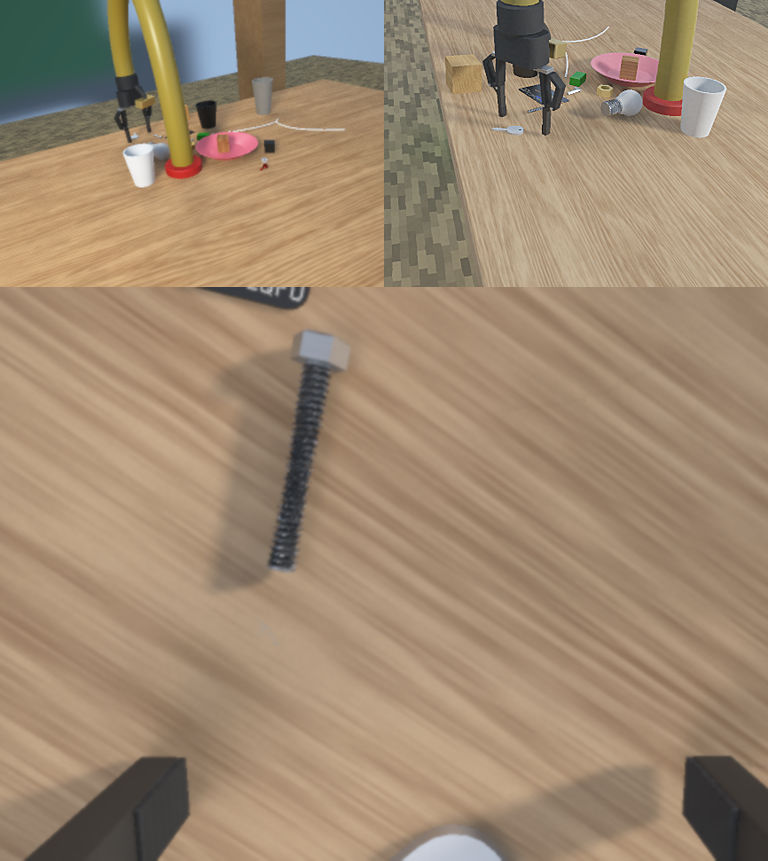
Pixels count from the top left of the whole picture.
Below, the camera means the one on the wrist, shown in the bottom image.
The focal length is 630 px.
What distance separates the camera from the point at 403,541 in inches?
4.17

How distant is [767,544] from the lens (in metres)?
0.103

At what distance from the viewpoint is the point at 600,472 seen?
103mm

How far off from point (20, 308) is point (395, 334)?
0.196ft

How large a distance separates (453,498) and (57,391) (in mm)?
66

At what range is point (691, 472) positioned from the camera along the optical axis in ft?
0.337

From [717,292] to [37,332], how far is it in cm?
11.0

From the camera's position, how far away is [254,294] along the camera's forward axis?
0.102m

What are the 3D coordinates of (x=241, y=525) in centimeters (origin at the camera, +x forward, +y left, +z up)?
(10.7, 2.4, 0.8)

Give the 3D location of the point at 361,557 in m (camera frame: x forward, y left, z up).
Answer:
(0.107, 0.004, 0.003)

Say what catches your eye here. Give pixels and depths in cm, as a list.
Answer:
- bolt [314,391]: 9.9 cm

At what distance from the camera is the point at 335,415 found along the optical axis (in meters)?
0.104

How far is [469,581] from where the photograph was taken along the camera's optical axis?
10.6 cm

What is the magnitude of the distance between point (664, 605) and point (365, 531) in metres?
0.053

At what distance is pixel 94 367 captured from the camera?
0.106 meters
